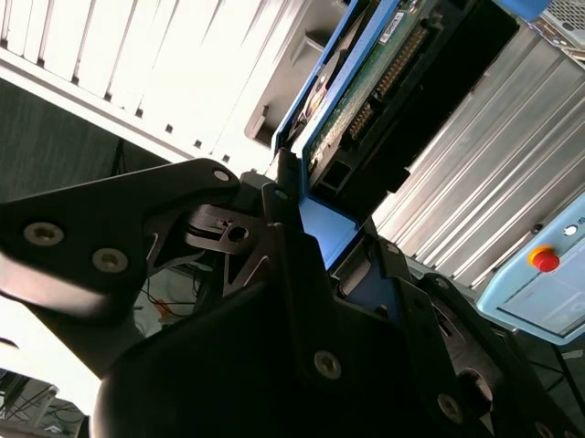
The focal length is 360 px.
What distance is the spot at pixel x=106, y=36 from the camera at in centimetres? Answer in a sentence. Its depth is about 40.0 cm.
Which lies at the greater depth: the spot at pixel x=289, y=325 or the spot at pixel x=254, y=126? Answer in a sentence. The more distant is the spot at pixel x=254, y=126.
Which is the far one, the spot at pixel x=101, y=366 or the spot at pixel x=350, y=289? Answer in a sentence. The spot at pixel x=350, y=289 is the more distant one.
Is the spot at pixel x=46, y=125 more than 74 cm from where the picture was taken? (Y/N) Y
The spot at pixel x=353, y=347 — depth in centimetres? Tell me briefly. Approximately 7.8 cm.
